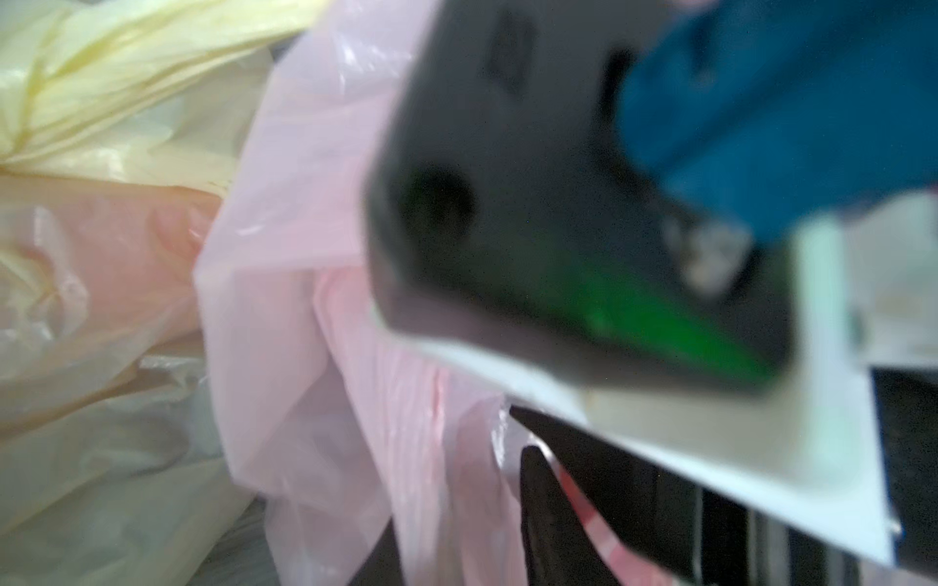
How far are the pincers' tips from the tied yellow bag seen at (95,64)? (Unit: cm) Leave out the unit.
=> 14
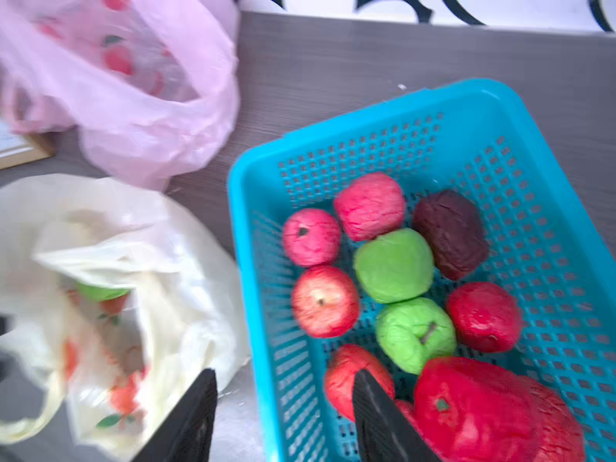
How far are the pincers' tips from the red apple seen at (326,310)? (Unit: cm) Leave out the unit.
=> 15
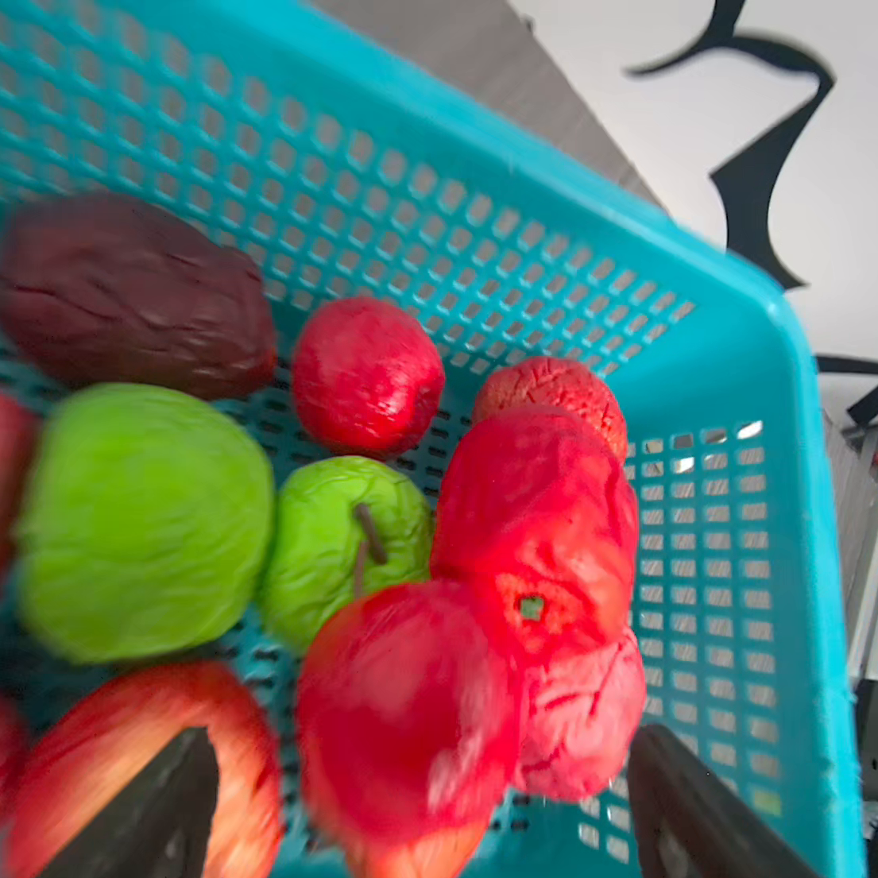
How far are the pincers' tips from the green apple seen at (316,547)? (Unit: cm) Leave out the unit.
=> 7
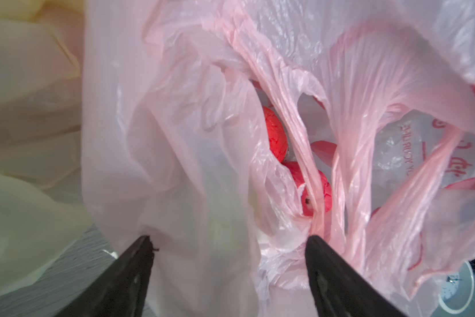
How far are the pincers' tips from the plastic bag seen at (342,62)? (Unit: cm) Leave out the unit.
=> 11
